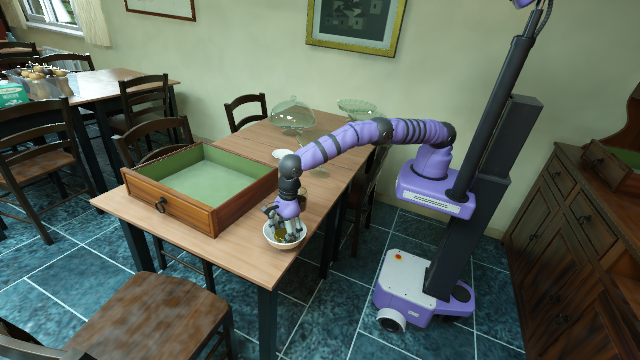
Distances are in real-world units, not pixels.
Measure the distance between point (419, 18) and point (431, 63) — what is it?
0.298 meters

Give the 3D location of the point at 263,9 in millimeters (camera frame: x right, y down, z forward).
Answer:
(-456, -1375, 2231)

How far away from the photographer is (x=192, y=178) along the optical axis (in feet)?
3.948

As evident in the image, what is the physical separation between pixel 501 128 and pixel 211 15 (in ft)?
8.247

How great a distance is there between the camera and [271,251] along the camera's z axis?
0.906 meters

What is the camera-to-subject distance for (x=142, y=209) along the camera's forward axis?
3.343 ft

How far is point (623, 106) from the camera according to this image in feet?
5.296

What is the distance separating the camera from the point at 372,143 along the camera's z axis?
92.4 centimetres

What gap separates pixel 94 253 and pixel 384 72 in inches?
91.19

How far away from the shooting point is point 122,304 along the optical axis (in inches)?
39.94

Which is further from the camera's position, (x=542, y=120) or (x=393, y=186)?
(x=393, y=186)

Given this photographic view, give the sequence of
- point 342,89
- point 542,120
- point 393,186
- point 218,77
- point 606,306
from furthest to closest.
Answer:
1. point 218,77
2. point 393,186
3. point 342,89
4. point 542,120
5. point 606,306

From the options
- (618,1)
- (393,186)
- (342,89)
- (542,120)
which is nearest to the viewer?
(618,1)

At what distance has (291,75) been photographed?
2385 mm

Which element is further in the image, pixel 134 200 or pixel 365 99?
pixel 365 99

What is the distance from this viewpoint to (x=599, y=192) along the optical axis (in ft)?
4.069

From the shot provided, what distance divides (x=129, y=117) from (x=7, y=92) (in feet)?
2.129

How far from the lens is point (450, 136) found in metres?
1.092

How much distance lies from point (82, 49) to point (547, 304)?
4.990 metres

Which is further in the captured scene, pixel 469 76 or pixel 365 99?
pixel 365 99

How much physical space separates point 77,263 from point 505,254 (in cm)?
292.5

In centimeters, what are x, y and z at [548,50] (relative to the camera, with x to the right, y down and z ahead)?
(135.5, -76.8, 164.0)

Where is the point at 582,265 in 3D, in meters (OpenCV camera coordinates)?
(1.147, 0.374, 1.209)
